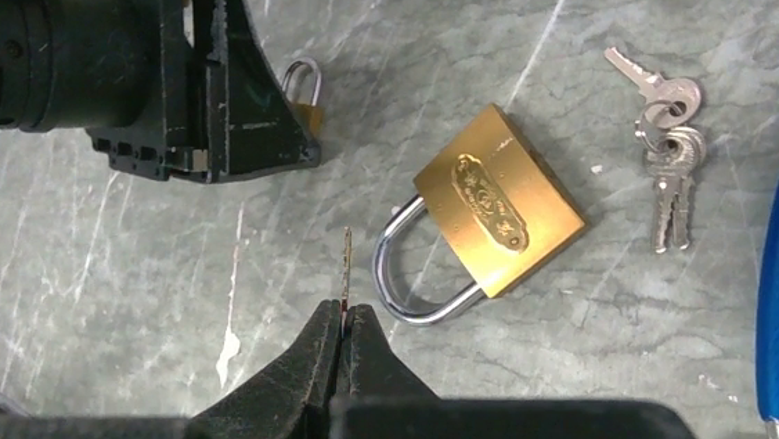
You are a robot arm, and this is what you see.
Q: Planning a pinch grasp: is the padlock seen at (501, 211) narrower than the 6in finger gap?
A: yes
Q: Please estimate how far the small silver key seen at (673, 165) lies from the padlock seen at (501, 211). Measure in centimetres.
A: It's about 6.5cm.
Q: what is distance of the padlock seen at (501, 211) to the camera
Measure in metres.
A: About 0.245m from the camera.
